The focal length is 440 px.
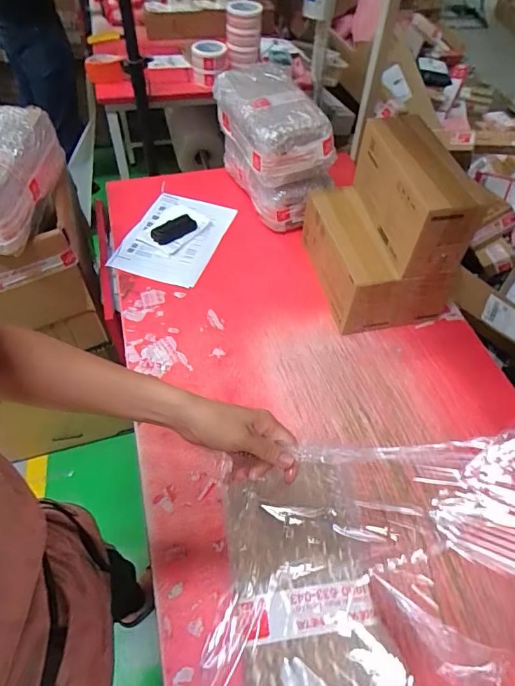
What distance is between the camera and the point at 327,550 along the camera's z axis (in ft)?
1.766

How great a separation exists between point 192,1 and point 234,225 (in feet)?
3.686

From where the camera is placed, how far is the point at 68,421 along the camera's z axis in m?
1.606

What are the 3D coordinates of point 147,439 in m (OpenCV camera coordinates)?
(-0.190, 0.167, 0.764)

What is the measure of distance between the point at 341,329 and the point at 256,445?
48.3 centimetres

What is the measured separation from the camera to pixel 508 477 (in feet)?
1.407

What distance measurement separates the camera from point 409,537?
43.0 centimetres

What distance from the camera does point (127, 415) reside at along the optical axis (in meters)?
0.494

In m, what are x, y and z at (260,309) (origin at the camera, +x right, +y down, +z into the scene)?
(0.006, -0.074, 0.961)

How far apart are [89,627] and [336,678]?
256 millimetres

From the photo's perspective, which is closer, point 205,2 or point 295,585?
point 295,585

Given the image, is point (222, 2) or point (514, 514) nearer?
point (514, 514)

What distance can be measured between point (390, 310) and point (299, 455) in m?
0.477

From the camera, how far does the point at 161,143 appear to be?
2418 mm

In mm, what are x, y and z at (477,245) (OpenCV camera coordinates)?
(747, -332, 1507)

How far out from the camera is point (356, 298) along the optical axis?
83.0 cm

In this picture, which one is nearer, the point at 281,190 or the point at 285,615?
the point at 285,615

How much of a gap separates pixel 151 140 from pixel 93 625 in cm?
245.0

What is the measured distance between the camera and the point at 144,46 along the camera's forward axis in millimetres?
1651

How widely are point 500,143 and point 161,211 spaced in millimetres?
1645

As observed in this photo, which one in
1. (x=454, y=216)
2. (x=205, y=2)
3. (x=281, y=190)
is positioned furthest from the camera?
(x=205, y=2)

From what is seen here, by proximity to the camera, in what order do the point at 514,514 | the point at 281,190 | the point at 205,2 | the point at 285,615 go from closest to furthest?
the point at 514,514
the point at 285,615
the point at 281,190
the point at 205,2

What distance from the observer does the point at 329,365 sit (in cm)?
87.5
